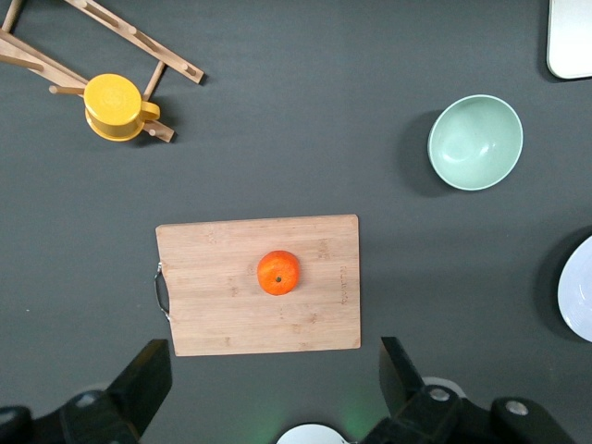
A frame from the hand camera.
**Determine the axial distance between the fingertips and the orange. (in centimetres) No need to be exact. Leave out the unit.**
38

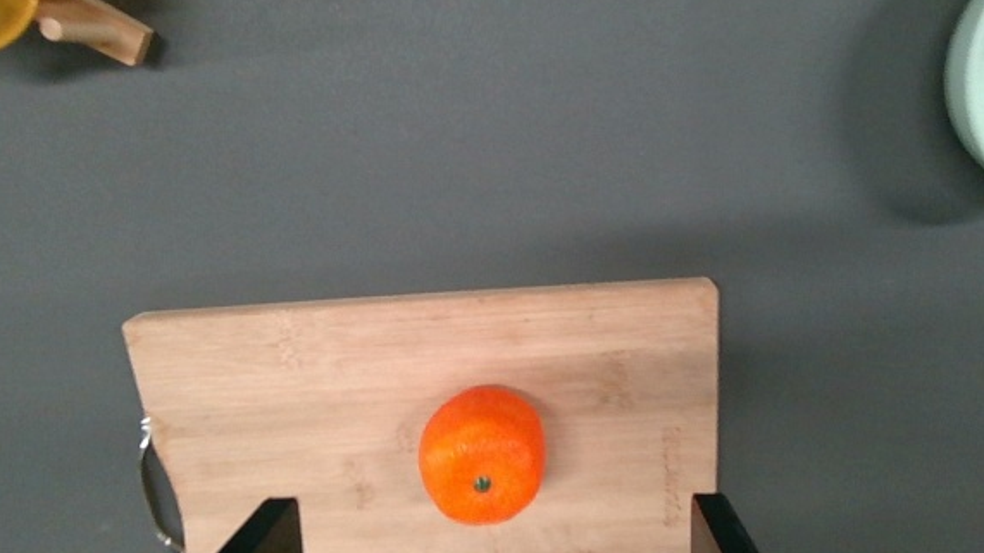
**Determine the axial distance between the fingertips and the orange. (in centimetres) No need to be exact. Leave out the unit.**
17

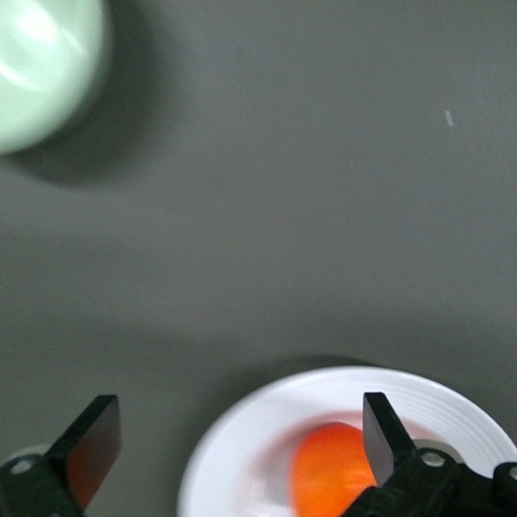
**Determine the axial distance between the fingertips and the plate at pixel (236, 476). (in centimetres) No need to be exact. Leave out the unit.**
10

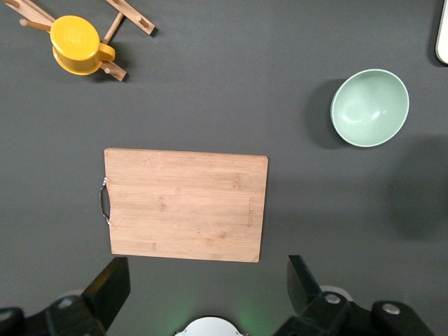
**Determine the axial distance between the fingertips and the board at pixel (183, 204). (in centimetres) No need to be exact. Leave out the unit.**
41

